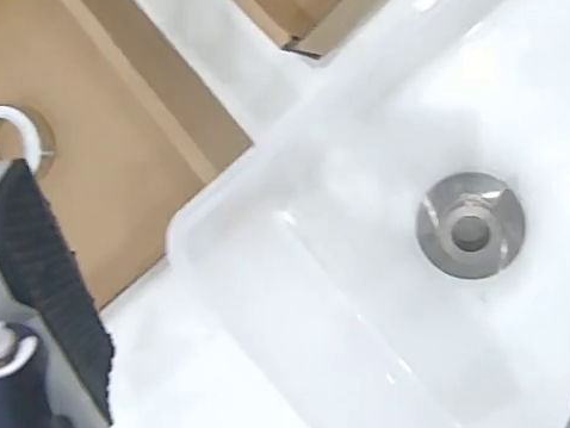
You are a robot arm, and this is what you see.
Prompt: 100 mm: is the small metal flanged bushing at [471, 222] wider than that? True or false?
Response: false

